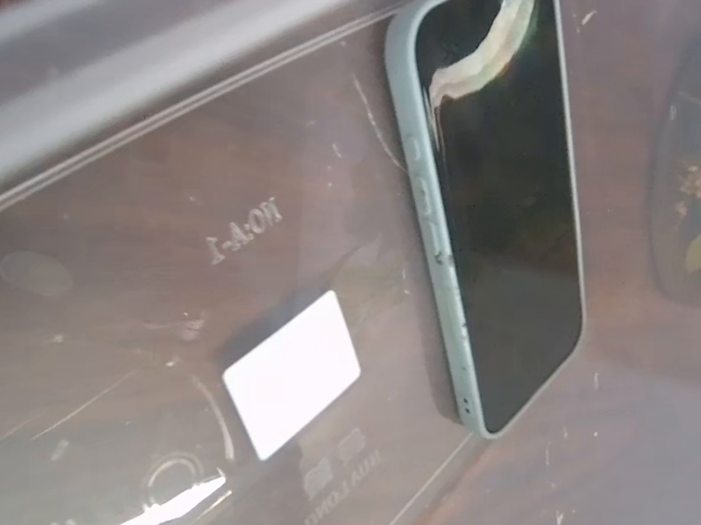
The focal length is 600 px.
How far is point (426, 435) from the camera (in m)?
0.220
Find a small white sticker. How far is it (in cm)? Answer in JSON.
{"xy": [292, 372], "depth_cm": 17.6}
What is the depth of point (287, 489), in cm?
18.3
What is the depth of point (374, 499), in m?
0.208
